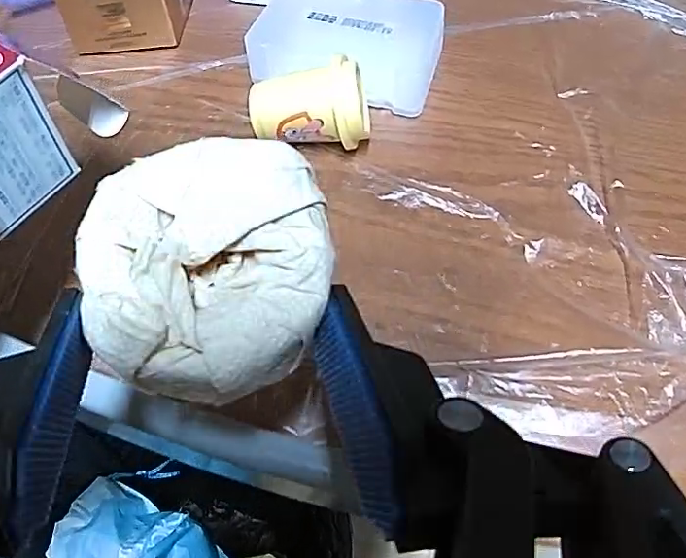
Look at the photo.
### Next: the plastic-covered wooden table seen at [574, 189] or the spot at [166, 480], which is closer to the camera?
The plastic-covered wooden table seen at [574, 189]

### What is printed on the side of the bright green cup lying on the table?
The cup is yellow, not green; it has a cartoon picture.

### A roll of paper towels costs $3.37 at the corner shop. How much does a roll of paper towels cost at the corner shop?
A roll of paper towels costs $3.37 there.

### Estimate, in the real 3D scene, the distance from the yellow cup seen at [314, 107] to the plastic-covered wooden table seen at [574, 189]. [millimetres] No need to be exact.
About 107 mm

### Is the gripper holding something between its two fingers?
Yes, it is holding a round, cream-coloured bundle.

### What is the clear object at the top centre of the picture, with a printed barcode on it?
A translucent plastic box

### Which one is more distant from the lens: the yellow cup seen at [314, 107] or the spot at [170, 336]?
The yellow cup seen at [314, 107]

